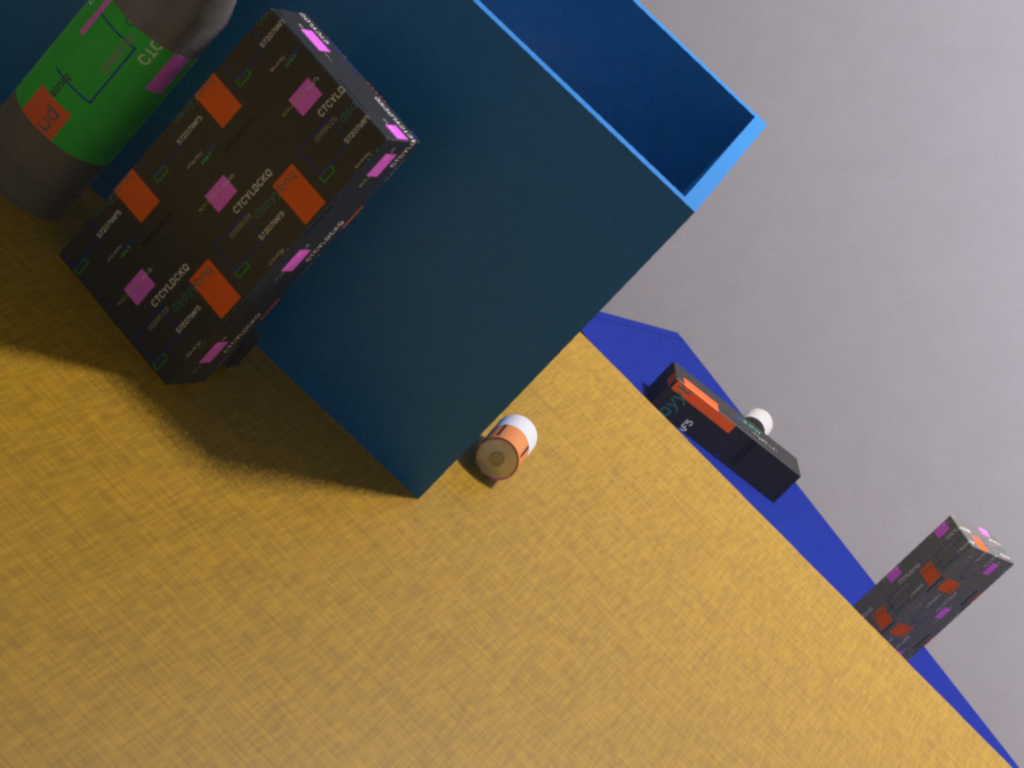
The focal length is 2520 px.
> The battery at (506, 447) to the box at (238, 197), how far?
A string stretched from the battery at (506, 447) to the box at (238, 197) would measure 0.9 ft.
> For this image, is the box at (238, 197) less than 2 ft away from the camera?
No.
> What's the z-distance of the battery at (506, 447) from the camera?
From the viewpoint of this photo, the battery at (506, 447) is 4.7 ft away.
